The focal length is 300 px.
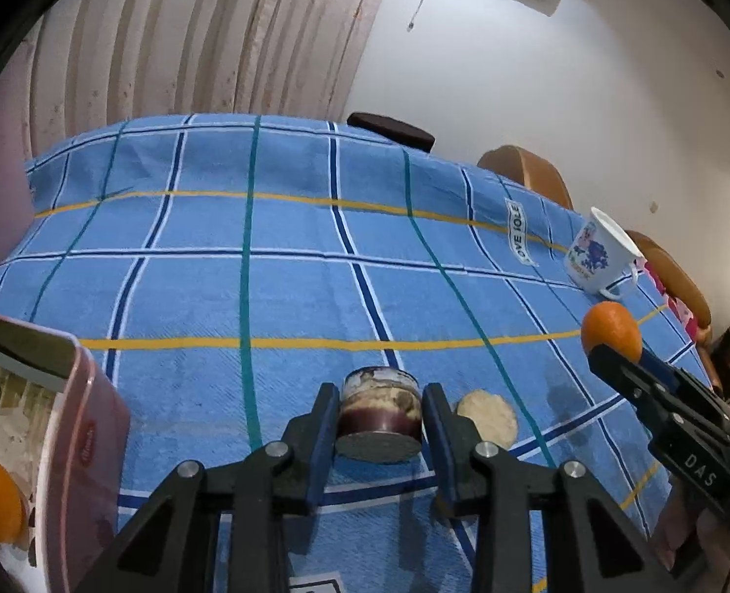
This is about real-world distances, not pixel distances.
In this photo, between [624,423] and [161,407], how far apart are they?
0.332m

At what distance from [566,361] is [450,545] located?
18.4 centimetres

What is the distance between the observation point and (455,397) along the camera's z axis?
0.157 metres

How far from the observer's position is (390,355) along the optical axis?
16.7 centimetres

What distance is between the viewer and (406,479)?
0.381 ft

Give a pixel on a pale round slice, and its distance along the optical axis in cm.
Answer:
[487,414], 12.2 cm

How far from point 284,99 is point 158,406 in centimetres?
183.4

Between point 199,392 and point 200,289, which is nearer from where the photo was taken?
point 199,392

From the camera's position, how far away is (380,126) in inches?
68.58

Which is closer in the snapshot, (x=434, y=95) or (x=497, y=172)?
(x=497, y=172)

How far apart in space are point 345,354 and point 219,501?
0.106 meters

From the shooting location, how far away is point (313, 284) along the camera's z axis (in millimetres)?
192

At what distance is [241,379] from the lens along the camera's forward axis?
0.129m

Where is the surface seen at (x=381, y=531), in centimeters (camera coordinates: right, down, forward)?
(0.6, 9.5, 9.5)

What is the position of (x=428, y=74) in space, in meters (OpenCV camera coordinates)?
(0.477, -1.778, 1.878)

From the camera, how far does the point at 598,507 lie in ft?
0.138

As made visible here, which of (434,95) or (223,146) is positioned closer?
(223,146)

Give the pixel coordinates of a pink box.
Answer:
[84, 433]

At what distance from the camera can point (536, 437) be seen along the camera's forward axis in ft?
0.484
